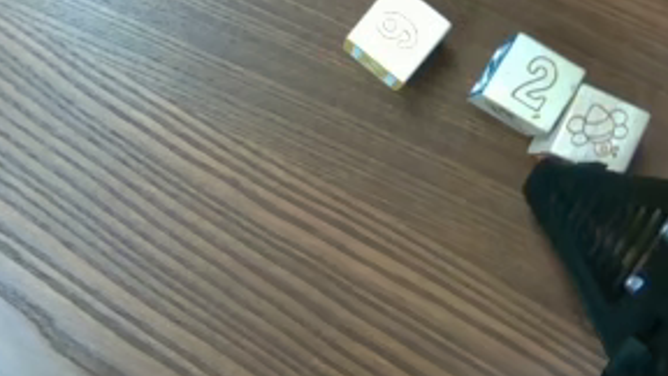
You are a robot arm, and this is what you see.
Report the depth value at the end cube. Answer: 29.6 centimeters
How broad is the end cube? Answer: 2.9 centimeters
